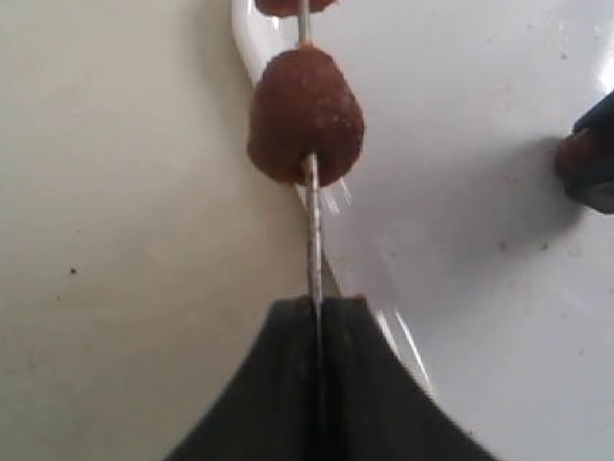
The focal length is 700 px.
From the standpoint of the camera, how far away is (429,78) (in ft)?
0.86

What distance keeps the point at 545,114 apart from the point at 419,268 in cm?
8.1

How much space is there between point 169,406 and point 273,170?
0.415 feet

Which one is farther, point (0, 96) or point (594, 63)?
point (594, 63)

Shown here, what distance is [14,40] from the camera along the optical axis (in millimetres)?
230

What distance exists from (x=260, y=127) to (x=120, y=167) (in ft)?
0.42

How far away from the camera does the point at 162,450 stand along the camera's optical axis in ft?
0.73

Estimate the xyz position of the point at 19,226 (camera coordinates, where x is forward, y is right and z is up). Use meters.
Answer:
(0.221, -0.090, 0.001)

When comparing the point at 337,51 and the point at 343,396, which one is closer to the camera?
the point at 343,396

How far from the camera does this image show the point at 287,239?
0.24 meters

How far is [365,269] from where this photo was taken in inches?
9.49

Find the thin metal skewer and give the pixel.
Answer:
(313, 225)

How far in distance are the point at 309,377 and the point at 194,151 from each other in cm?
15.3

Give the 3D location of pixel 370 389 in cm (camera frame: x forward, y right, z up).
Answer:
(8.8, 0.8, -1.9)

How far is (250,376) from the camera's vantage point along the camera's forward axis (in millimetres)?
92

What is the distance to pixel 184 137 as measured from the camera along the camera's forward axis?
9.36 inches

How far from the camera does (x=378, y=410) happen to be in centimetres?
8.3

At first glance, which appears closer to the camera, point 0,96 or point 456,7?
point 0,96
